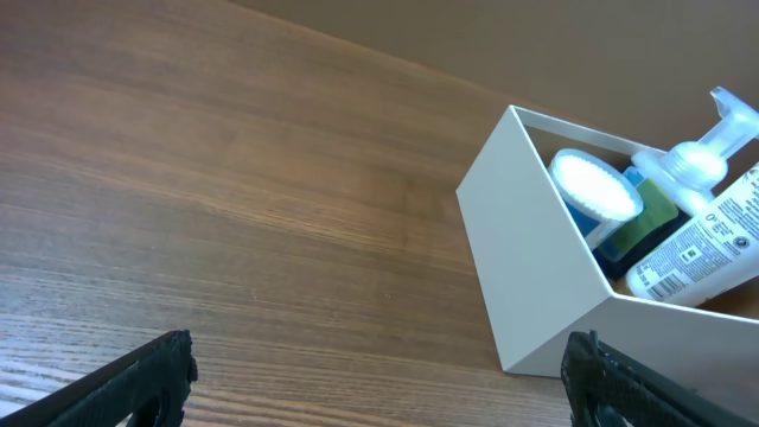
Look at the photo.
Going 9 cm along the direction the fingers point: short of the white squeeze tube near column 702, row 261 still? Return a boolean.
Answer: True
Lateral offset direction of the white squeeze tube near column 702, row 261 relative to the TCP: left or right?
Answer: right
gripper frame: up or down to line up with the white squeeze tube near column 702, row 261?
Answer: Down
